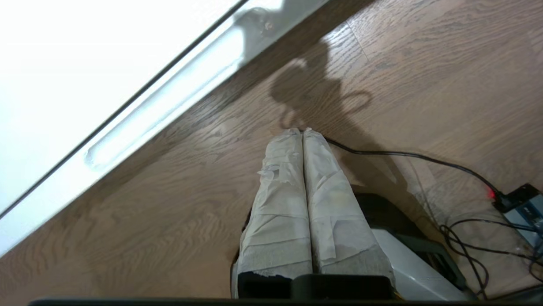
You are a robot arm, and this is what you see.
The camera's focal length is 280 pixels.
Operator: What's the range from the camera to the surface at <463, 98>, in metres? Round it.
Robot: approximately 0.68 m
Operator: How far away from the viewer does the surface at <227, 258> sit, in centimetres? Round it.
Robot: approximately 100 cm
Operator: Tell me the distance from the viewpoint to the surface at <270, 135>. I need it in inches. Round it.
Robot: approximately 31 in
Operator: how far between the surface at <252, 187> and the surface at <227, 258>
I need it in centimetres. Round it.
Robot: approximately 32 cm
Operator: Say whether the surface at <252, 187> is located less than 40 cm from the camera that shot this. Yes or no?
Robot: no
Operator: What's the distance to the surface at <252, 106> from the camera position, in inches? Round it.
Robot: approximately 30 in
